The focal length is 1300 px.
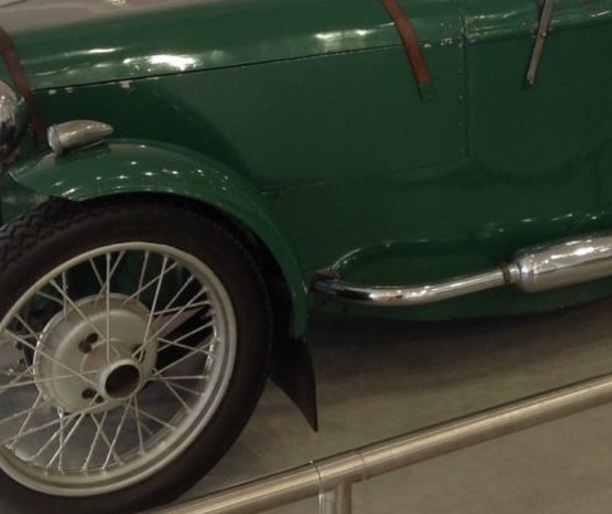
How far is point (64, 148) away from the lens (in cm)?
243

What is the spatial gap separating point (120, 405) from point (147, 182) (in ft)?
1.75

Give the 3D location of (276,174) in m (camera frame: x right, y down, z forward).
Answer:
(-0.06, -0.17, 2.70)

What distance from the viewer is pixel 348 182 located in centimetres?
275

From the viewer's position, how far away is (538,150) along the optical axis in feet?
9.47

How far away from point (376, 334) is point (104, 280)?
876 millimetres

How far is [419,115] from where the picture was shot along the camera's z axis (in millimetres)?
2761

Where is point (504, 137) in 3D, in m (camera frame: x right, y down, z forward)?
(0.44, -0.26, 2.85)

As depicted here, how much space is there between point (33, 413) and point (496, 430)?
3.92 feet

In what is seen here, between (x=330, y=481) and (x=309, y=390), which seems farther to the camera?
(x=309, y=390)

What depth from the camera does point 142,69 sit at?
8.44 feet

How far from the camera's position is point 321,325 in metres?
3.32

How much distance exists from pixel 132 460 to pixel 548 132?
3.74 ft

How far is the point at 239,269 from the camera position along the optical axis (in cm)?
256

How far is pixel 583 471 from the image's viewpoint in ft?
9.12

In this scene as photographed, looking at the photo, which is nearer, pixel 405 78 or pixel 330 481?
pixel 330 481

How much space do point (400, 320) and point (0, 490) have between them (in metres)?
1.07

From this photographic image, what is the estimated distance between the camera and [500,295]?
2.95 m

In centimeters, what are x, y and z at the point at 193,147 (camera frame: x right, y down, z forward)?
(-23, -22, 264)

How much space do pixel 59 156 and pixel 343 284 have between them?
2.20ft
